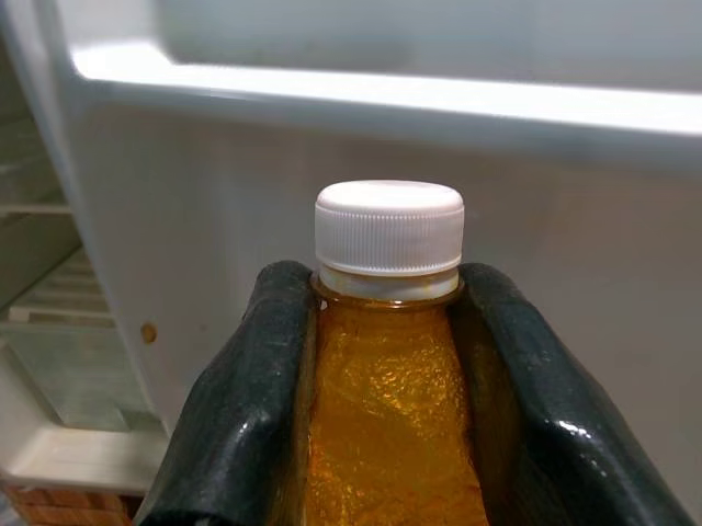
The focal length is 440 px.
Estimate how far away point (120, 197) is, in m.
0.229
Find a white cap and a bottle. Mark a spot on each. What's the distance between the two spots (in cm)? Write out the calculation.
White cap: pixel (387, 228), depth ≈ 7.2 cm
Bottle: pixel (383, 427), depth ≈ 7.7 cm
Difference across the image ≈ 3.5 cm
Depth difference = 7.7 − 7.2 = 0.5 cm
Total distance = √(difference across the image² + depth difference²) = √(3.5² + 0.5²) = 3.5 cm
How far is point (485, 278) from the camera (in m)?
0.085
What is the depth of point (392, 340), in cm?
7.9
